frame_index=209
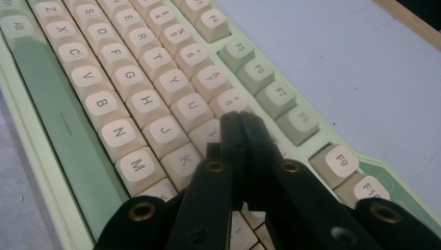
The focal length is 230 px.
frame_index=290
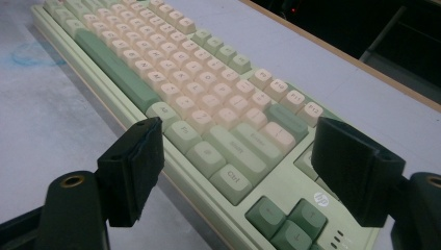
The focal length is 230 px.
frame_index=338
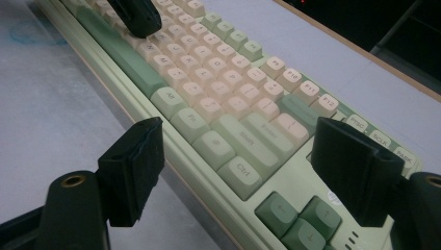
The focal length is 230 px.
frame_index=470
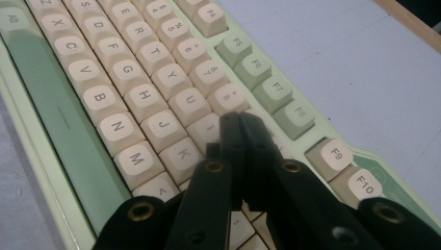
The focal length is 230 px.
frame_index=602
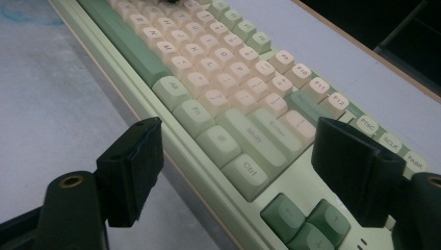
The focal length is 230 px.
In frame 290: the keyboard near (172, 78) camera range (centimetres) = 19.6
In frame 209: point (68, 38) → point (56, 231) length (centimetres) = 10.1
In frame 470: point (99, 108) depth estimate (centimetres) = 10.8
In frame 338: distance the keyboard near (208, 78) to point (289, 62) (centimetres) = 16.2
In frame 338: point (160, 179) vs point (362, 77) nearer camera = point (160, 179)
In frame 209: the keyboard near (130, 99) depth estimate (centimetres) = 11.6
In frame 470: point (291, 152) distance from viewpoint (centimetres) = 12.0
